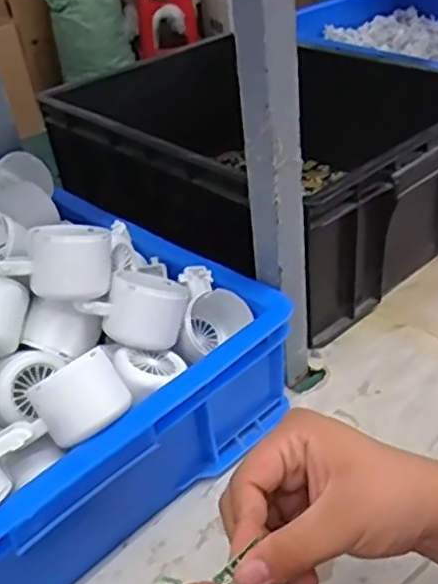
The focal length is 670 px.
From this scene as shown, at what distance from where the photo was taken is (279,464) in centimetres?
35.3

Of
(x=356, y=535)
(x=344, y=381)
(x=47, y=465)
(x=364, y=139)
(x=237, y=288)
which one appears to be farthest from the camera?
(x=364, y=139)

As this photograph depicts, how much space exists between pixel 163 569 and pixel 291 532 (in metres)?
0.183

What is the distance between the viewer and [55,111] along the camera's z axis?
819 mm

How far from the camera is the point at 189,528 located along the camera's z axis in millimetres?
496

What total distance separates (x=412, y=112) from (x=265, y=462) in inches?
25.24

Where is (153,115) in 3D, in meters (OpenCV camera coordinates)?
(-0.089, -0.240, 0.919)

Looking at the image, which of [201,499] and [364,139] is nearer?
[201,499]

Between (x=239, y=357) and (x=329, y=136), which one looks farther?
(x=329, y=136)

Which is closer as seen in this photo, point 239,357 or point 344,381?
point 239,357

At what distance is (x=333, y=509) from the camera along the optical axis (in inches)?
13.01

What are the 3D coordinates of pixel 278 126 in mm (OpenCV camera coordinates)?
(41, -114, 464)

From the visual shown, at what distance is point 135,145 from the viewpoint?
0.715m

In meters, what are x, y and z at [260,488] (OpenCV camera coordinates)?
(0.022, 0.105, 0.353)

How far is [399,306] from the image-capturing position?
69.9 centimetres

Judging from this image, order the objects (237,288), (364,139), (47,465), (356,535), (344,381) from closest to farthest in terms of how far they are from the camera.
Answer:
(356,535) < (47,465) < (237,288) < (344,381) < (364,139)

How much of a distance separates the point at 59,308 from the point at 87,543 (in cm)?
17.4

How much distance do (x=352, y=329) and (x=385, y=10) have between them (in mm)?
973

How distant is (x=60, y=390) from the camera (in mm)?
429

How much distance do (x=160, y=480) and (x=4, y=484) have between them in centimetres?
15.3

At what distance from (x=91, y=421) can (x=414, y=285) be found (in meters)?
0.439

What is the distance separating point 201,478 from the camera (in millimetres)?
531

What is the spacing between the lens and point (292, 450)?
1.167ft
